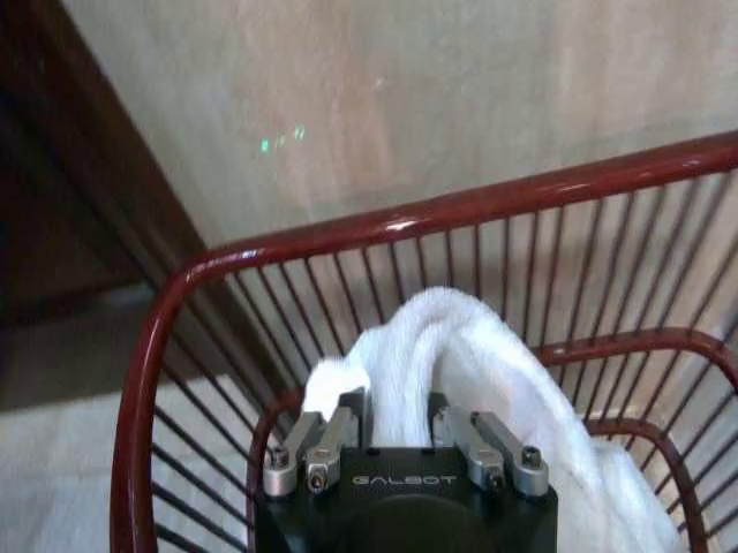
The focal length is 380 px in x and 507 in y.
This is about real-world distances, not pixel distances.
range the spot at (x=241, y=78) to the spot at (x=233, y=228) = 5 inches.
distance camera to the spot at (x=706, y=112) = 11 inches.
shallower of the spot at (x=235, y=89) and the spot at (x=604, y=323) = The spot at (x=235, y=89).
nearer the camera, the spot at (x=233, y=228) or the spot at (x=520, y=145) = The spot at (x=520, y=145).
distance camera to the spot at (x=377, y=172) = 12 inches.
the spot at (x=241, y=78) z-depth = 11 inches.
